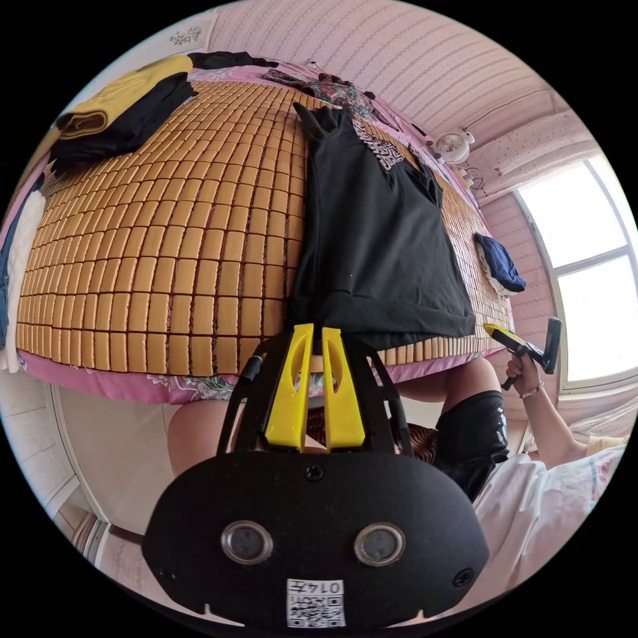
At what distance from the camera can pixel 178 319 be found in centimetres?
16.9

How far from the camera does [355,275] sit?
0.271 meters

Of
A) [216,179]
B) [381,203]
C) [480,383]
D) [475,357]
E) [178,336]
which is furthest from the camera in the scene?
[475,357]

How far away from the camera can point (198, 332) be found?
17.6 centimetres

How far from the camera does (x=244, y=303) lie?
200mm

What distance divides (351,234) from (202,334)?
261mm

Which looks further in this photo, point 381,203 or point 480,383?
point 480,383

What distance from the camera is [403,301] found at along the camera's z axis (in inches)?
12.24

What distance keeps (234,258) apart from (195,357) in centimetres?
12.2

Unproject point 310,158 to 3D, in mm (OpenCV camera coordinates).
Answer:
(-21, -327, 279)

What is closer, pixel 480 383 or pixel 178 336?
pixel 178 336

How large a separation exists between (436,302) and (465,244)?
494 mm

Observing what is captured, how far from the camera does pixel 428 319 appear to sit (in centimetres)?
32.8

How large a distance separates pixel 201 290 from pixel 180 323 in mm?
43

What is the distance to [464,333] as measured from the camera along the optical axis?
40.4 centimetres

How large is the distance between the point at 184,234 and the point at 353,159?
403mm

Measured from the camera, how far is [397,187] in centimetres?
40.0

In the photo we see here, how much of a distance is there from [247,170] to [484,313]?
848mm

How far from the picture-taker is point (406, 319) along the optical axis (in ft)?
0.967

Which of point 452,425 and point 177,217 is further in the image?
point 452,425

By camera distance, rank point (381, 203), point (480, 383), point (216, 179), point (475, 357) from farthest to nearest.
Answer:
1. point (475, 357)
2. point (480, 383)
3. point (381, 203)
4. point (216, 179)

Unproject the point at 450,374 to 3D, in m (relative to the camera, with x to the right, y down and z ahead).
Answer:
(0.435, 0.164, 0.533)

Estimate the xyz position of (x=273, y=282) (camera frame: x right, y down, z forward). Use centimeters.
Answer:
(-5.8, -5.2, 21.9)
